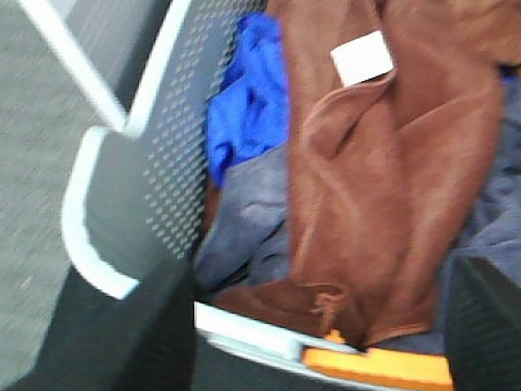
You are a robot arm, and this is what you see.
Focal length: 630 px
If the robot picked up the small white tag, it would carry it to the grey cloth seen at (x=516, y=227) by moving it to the right in the frame.
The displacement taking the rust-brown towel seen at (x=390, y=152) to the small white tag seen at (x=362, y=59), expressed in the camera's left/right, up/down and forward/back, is 17mm to the left, 59mm up and 8mm forward.
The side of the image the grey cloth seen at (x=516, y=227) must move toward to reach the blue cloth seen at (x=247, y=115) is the left.
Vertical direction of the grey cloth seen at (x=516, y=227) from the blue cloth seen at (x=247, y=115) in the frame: down
